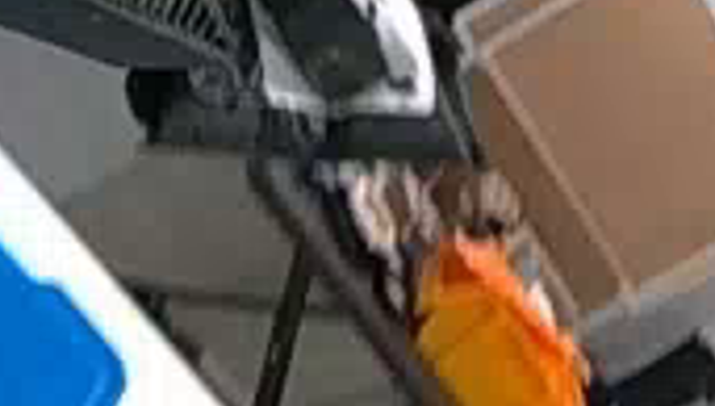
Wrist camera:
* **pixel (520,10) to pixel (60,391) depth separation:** 9.2 feet
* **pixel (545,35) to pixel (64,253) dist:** 9.5 feet
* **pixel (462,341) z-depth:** 4.6 feet
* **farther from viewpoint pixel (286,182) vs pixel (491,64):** pixel (491,64)
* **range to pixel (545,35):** 11.1 feet
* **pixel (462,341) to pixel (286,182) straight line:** 1.2 feet
